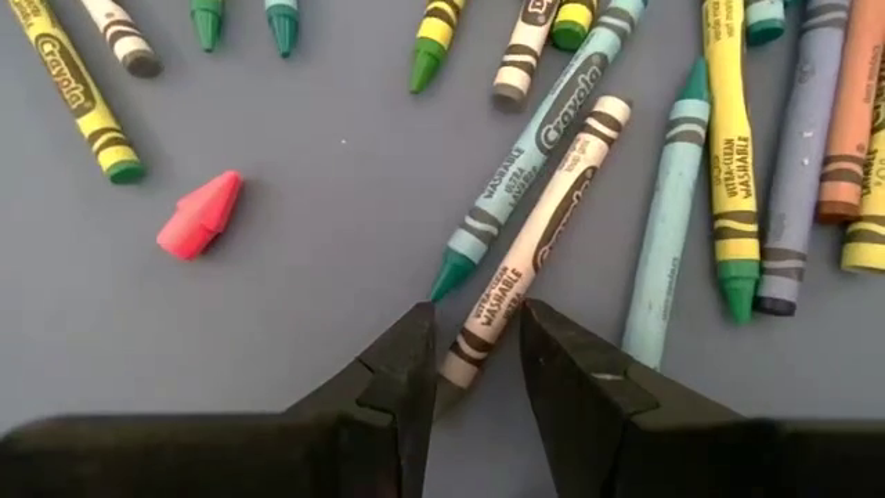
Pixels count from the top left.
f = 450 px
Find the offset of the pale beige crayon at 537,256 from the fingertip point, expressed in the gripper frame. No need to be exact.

right by 1 centimetre, then up by 2 centimetres, then back by 0 centimetres

